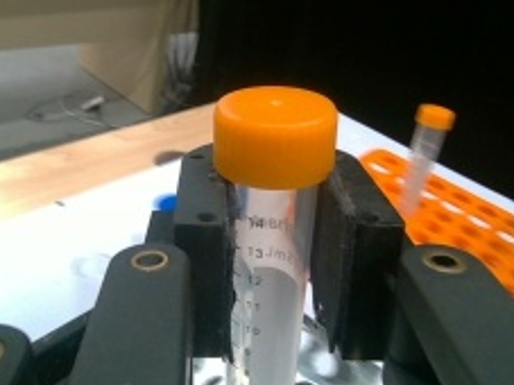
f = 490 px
- the orange-capped tube at column 274, row 236 camera range: 3.6in
- spatial distance the surface at column 315, row 21 to the orange-capped tube at column 274, row 236: 53.9in
- distance from camera to the surface at column 184, row 229: 3.1in
- farther of the surface at column 164, row 103 and the surface at column 315, row 21: the surface at column 164, row 103
- farthest of the surface at column 239, row 33 and the surface at column 451, row 144: the surface at column 239, row 33
- depth at the surface at column 114, row 180: 17.7in
- the surface at column 444, row 193 camera distance: 16.9in
